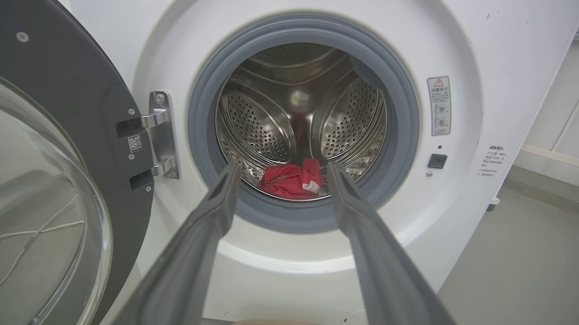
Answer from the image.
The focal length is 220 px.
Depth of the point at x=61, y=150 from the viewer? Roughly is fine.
about 6 inches
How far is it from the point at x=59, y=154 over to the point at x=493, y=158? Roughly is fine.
about 19 inches
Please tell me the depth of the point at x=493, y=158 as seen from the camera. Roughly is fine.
about 12 inches
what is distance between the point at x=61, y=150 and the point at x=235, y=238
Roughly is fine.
about 13 inches
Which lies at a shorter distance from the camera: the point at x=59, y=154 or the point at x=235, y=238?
the point at x=59, y=154
